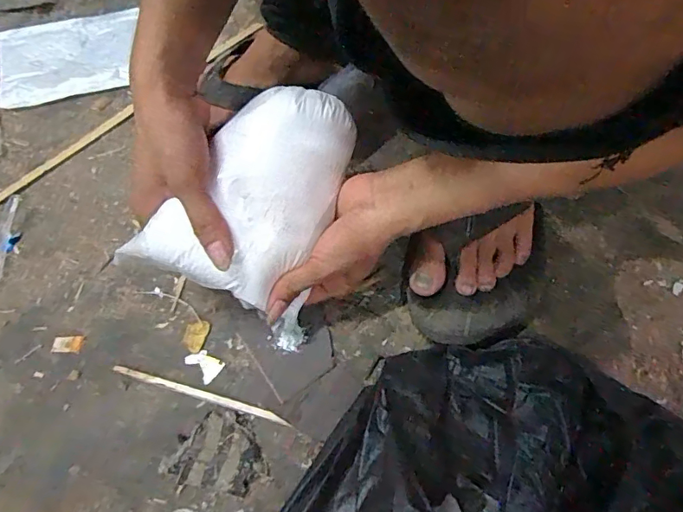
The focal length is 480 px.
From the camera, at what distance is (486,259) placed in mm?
394

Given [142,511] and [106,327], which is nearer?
[142,511]

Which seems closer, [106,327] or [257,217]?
[257,217]

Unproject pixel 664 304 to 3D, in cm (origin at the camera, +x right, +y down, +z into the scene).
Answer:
(28.9, 4.3, 41.1)

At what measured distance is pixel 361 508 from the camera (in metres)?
0.277

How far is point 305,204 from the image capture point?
362mm

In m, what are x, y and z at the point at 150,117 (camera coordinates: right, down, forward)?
(-0.124, -0.092, 0.323)

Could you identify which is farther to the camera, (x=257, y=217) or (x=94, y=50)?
(x=94, y=50)

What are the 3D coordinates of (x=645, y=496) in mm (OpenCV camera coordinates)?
(177, 139, 276)

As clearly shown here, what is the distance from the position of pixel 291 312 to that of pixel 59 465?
20.1cm

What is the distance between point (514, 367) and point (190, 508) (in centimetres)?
25.5

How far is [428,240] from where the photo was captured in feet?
1.342

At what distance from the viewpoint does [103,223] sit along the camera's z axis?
1.591 feet

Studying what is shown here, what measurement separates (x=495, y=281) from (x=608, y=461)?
148 millimetres

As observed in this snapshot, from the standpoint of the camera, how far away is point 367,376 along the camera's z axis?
1.330ft

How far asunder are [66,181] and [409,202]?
358mm

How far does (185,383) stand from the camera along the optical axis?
0.413 metres

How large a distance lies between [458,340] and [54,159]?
1.447ft

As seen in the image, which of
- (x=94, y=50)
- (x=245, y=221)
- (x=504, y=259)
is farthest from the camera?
(x=94, y=50)

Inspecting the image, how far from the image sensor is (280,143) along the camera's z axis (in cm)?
35.2

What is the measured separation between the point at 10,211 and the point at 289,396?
0.325m

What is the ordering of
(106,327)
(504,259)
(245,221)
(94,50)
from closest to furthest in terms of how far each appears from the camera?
(245,221) → (504,259) → (106,327) → (94,50)

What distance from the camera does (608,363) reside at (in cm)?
39.0
